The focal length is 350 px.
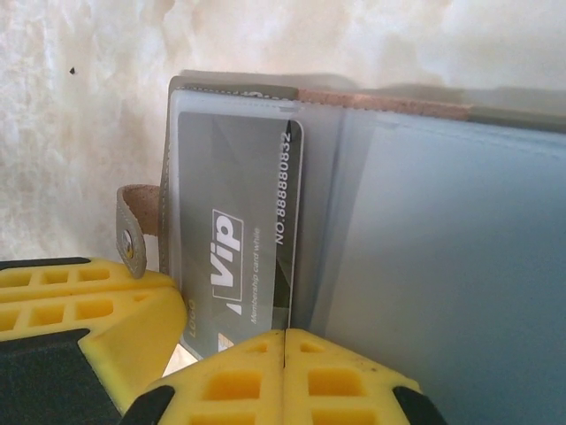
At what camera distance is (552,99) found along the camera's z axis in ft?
0.20

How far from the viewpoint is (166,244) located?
5.16 inches

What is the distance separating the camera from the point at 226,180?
0.10 metres

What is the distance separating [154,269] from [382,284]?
111 mm

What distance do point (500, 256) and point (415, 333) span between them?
0.076 ft

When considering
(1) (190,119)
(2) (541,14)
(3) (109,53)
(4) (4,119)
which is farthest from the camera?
(4) (4,119)

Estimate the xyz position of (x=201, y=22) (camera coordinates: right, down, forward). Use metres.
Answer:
(-0.027, -0.065, 0.115)

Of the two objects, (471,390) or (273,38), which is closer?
(471,390)

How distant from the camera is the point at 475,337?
0.07 meters

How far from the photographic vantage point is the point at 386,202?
7.3 cm

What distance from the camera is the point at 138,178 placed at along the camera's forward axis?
0.15 metres

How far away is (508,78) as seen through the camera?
0.209 ft

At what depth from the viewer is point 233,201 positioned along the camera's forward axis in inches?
3.95

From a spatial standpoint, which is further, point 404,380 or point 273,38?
point 273,38

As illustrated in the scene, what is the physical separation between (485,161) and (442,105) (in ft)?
0.05

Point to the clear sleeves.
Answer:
(442, 266)

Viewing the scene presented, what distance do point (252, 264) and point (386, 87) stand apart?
0.186 feet

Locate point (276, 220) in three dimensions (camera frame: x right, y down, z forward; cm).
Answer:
(-0.2, 0.1, 9.0)
